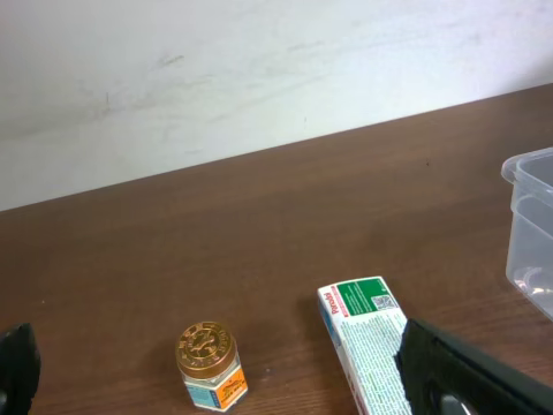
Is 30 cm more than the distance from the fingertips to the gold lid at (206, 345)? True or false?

True

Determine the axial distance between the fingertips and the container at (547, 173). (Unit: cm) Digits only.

17.2

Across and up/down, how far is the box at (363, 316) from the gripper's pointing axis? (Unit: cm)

right: 10.0 and down: 11.1

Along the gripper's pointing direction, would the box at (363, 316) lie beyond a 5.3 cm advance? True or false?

True

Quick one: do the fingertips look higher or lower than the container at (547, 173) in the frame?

Lower

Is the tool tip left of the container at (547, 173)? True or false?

True

